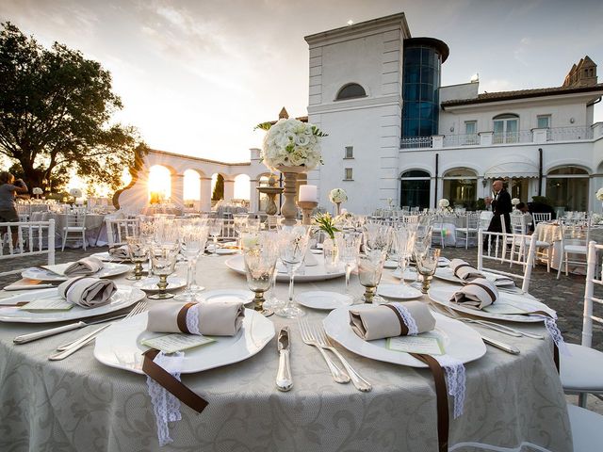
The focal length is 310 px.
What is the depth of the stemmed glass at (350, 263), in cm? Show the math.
Edges: (356, 230), (346, 293)
Real size across the line of sight ≈ 28.1 cm
Apparent size = sqrt((356 - 346)^2 + (293 - 230)^2) = 64 px
Depth = focal length * real size / apparent size = 310 * 28.1 / 64 = 136.1 cm
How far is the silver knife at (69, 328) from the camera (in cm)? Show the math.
Edges: (13, 342), (126, 314)
Real size across the line of sight ≈ 33.4 cm
Apparent size = sqrt((126 - 13)^2 + (342 - 314)^2) = 116 px
Depth = focal length * real size / apparent size = 310 * 33.4 / 116 = 89.3 cm
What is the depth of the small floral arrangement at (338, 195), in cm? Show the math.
Edges: (328, 196), (347, 196)
Real size across the line of sight ≈ 34.3 cm
Apparent size = 347 - 328 = 19 px
Depth = focal length * real size / apparent size = 310 * 34.3 / 19 = 559.6 cm
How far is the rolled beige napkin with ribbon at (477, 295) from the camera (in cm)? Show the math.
Edges: (450, 297), (498, 297)
Real size across the line of sight ≈ 18.5 cm
Apparent size = 498 - 450 = 48 px
Depth = focal length * real size / apparent size = 310 * 18.5 / 48 = 119.5 cm
